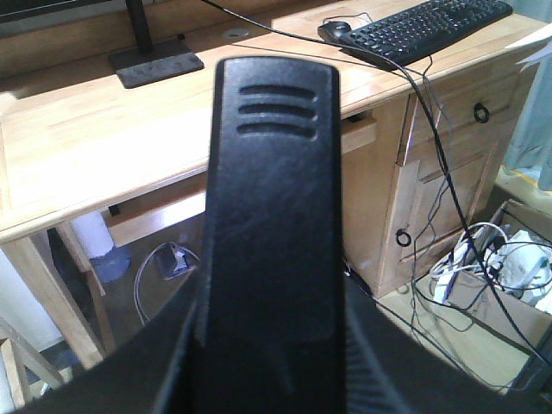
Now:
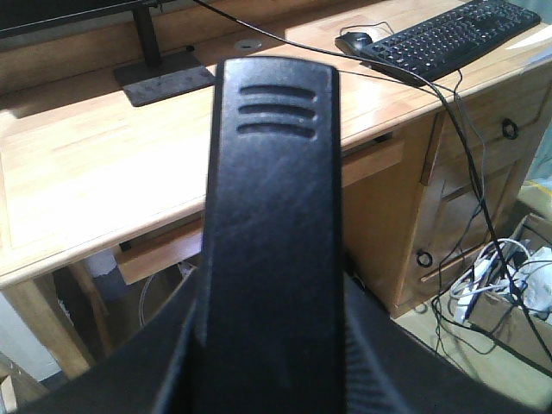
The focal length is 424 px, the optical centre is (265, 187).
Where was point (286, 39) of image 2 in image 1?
[272, 27]
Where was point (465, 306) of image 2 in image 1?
[444, 286]
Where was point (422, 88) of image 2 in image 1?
[393, 72]
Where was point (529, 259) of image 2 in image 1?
[506, 241]
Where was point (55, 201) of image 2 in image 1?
[51, 169]
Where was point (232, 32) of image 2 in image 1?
[221, 22]
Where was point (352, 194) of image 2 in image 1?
hidden
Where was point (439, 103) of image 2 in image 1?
[408, 86]
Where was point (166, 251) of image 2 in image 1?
[153, 216]
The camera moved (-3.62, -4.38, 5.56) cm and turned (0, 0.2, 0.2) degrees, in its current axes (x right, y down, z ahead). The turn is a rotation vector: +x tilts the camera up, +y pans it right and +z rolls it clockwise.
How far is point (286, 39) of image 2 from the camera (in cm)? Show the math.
Same point in image 1: (272, 27)
Lens distortion: small
Corrected for the turn = (272, 27) rotated by (0, -0.2, -0.2) degrees = (270, 27)
Parallax in x = 270 - 286 = -16 px
Pixels from centre = 270 - 265 = 5 px
Depth = (focal length * move right - pixels from centre * move ahead) / parallax = (424 * (-3.62) - 5 * 5.56) / (-16) = (-1534.88 - 27.8) / (-16) = -1562.68 / (-16) = 97.7 cm
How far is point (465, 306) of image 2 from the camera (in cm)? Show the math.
Same point in image 1: (444, 286)
Lens distortion: small
Corrected for the turn = (444, 286) rotated by (0, -0.2, -0.2) degrees = (443, 285)
Parallax in x = 443 - 465 = -22 px
Pixels from centre = 443 - 265 = 178 px
Depth = (focal length * move right - pixels from centre * move ahead) / parallax = (424 * (-3.62) - 178 * 5.56) / (-22) = (-1534.88 - 989.68) / (-22) = -2524.56 / (-22) = 114.8 cm
